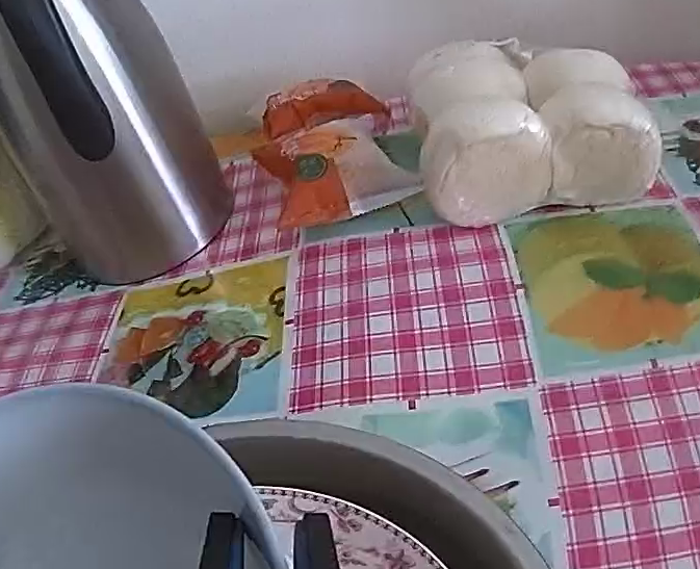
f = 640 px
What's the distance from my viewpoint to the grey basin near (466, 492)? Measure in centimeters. That's 20.3 cm.
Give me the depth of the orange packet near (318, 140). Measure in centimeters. Maybe 40.8 cm.
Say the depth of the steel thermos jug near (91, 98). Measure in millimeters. 293 mm.
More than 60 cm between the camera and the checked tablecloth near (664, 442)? no
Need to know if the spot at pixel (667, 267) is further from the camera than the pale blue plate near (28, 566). yes
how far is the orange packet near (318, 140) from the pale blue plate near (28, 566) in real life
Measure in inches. Roughly 12.9 in in a straight line.
